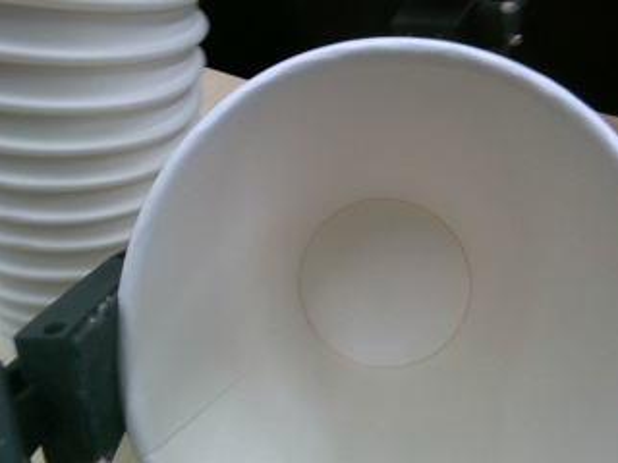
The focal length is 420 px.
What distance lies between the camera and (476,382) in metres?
0.094

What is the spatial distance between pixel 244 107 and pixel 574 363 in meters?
0.075

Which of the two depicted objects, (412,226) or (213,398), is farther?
(412,226)

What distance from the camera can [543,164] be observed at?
0.071 m

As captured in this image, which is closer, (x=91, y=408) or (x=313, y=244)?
(x=91, y=408)

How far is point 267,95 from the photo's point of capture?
69 mm

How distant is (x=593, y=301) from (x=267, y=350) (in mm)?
68

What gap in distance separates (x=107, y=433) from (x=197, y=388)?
1.9cm

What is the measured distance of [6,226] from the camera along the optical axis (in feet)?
0.404

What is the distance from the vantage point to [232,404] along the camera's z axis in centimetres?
8.9

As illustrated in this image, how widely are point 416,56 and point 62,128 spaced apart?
92 mm

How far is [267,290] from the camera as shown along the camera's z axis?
103 mm

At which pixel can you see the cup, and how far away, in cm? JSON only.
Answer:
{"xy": [383, 280], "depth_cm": 11.4}

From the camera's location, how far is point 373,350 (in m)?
0.117

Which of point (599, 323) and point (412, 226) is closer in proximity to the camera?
point (599, 323)

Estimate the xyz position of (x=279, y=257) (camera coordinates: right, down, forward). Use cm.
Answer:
(-0.7, 0.6, 10.5)

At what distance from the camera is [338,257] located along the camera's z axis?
0.115 m

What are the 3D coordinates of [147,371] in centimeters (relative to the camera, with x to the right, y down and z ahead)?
(-2.8, 2.5, 7.3)
